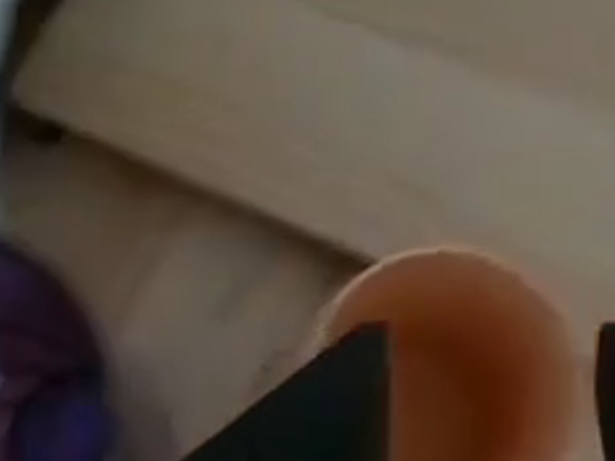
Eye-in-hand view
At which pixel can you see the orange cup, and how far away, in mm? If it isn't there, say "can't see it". (446,388), 305 millimetres
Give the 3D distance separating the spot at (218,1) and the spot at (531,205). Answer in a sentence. Measured in 3D, the distance from the spot at (218,1) to the spot at (531,205) is 157 millimetres.
